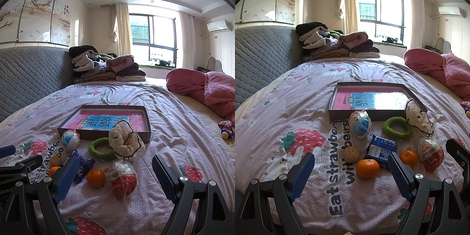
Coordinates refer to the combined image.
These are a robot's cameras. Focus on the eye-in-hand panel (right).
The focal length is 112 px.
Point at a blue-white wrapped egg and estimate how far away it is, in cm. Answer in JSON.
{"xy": [360, 124], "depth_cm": 22.6}
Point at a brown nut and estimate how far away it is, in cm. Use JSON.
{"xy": [351, 153], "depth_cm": 20.6}
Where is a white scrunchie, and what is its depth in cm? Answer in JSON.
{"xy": [419, 115], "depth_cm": 22.0}
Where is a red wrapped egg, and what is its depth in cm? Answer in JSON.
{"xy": [432, 155], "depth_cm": 17.3}
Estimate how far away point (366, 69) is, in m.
0.70
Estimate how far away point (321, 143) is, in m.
0.24
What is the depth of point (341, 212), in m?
0.14
